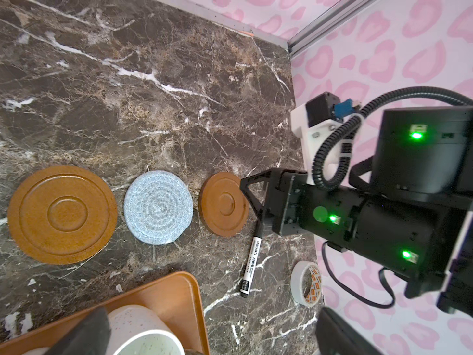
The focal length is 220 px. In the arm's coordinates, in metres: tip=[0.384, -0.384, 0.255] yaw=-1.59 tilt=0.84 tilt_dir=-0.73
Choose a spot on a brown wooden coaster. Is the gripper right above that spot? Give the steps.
Brown wooden coaster: at (63, 205)
Where the gripper would land: (103, 256)
Gap right in the picture ≈ -0.049 m
Gap up in the picture ≈ 0.060 m
Picture right, in the arm's axes = (cos(yaw), sin(yaw)) = (cos(-1.59), sin(-1.59)) = (-0.019, -1.000)
Picture up, in the arm's axes = (-sin(yaw), cos(yaw)) = (1.000, -0.019)
Move = gap right × picture right + gap up × picture up = -0.049 × (-0.019, -1.000) + 0.060 × (1.000, -0.019) = (0.061, 0.048) m
Target = tip + move = (0.384, -0.384) + (0.061, 0.048) = (0.445, -0.336) m
Distance to move = √(0.061² + 0.048²) = 0.078 m
Lined up (within 0.02 m)? 0.078 ≥ 0.02, so no
